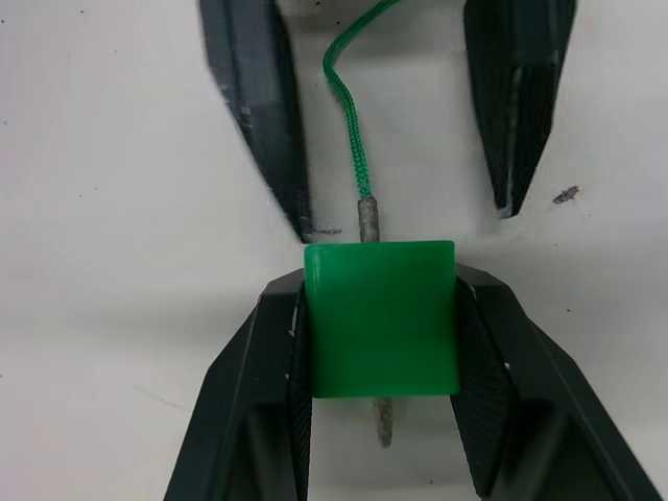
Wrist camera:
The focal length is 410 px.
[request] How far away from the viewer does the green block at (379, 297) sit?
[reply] 0.076 meters
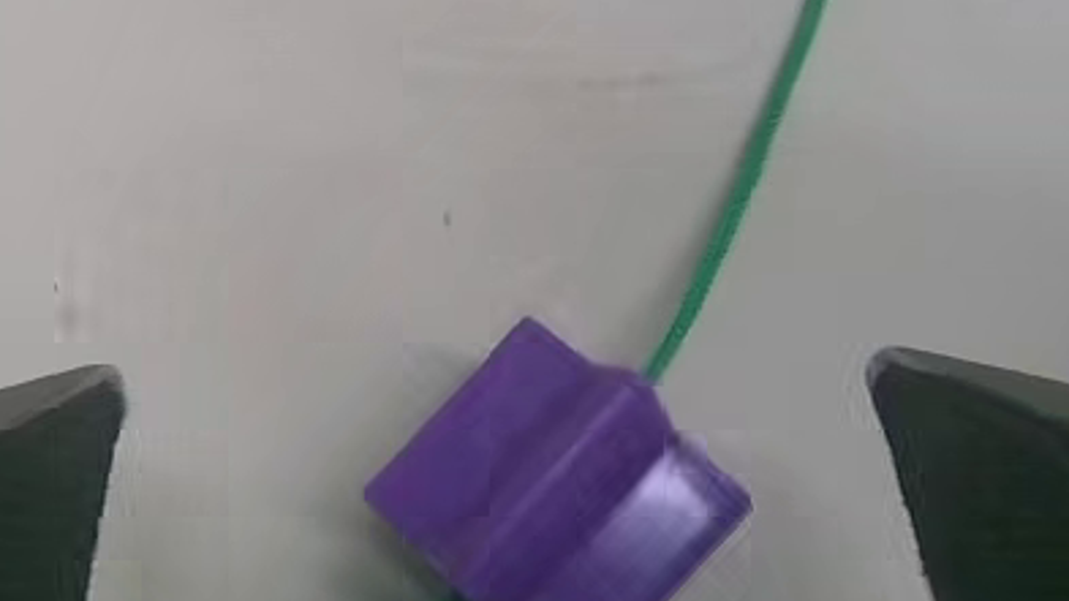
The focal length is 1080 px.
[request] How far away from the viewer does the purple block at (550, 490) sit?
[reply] 0.105 meters
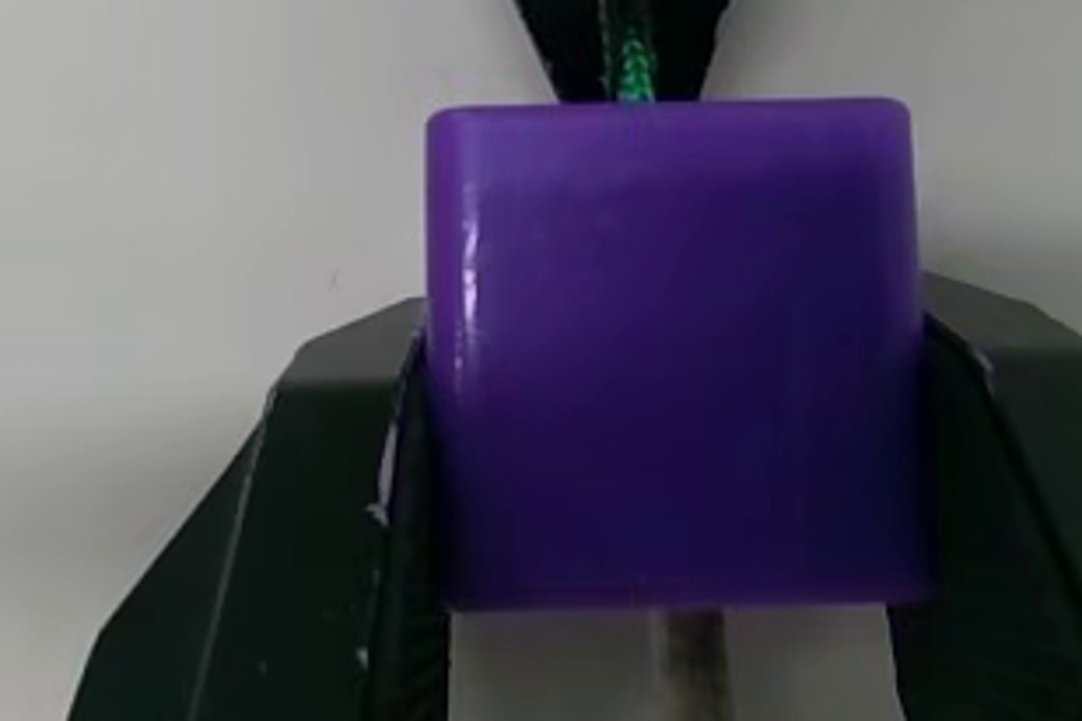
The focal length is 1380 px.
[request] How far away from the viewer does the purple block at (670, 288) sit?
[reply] 0.078 meters
